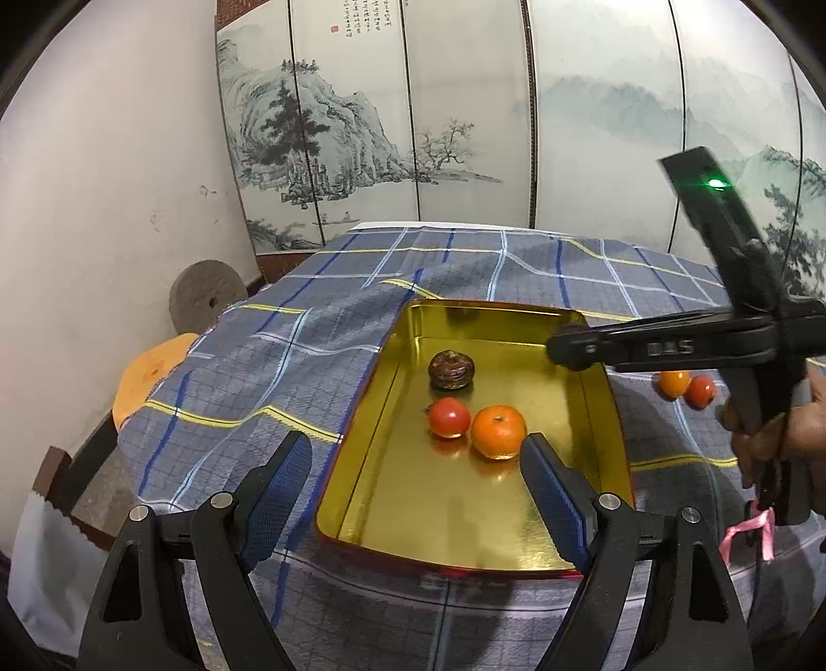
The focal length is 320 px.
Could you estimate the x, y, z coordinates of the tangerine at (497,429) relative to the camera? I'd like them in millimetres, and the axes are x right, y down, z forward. (56, 54, 204)
